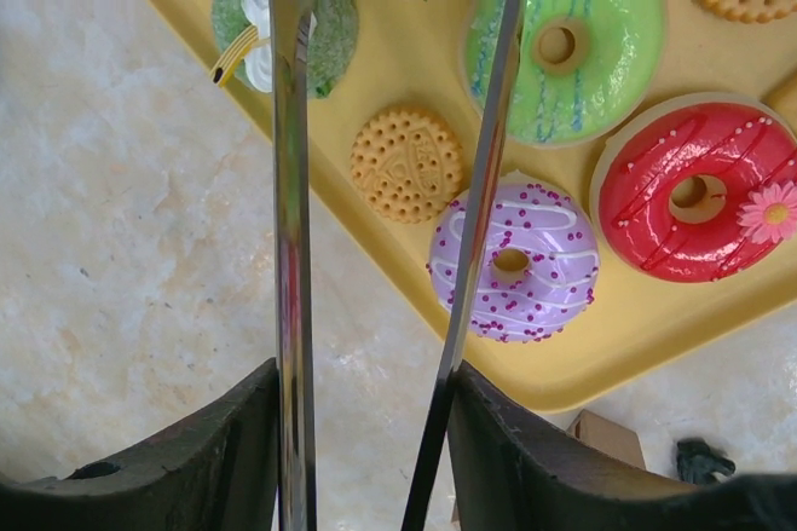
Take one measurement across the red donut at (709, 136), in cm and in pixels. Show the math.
Real span ~ 6.5 cm
Edges: (653, 275), (739, 96)
Span in pixels = sqrt((739 - 653)**2 + (275 - 96)**2) = 199 px
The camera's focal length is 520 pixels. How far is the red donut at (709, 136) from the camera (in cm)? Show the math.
Depth = focal length * real span / span in pixels = 520 * 6.5 / 199 = 17.0 cm
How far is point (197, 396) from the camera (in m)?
0.328
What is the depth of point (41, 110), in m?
0.268
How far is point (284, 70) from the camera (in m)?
0.124
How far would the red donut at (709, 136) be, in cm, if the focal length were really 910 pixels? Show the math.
Depth = focal length * real span / span in pixels = 910 * 6.5 / 199 = 29.7 cm
